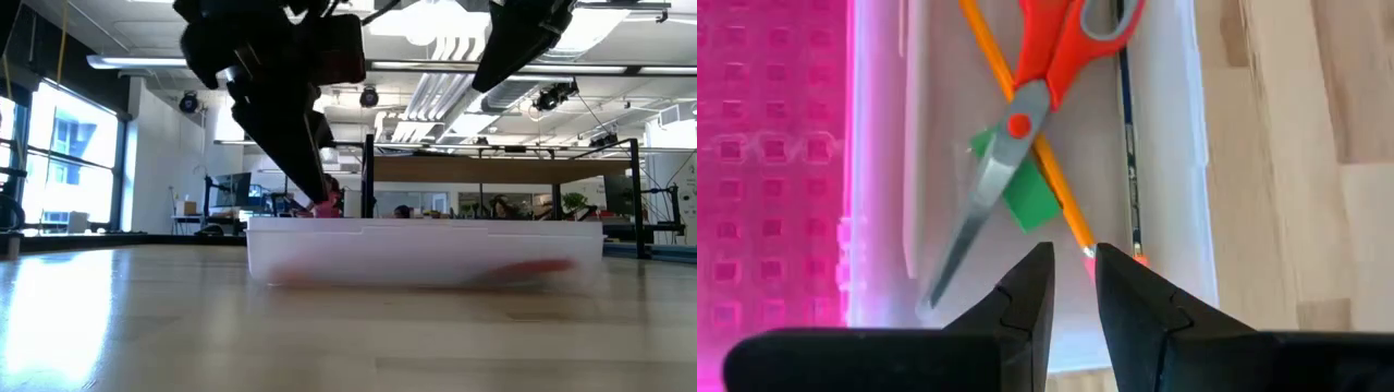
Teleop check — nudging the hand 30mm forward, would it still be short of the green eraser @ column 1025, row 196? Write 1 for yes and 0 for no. 1
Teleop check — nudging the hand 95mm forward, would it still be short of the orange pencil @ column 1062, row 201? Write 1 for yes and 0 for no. 0
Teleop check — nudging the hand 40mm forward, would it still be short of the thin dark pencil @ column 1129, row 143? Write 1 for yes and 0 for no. 1
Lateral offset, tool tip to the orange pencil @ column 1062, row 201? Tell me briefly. About 4mm left.
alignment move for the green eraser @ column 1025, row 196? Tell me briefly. I'd say 20mm left and 5mm up.
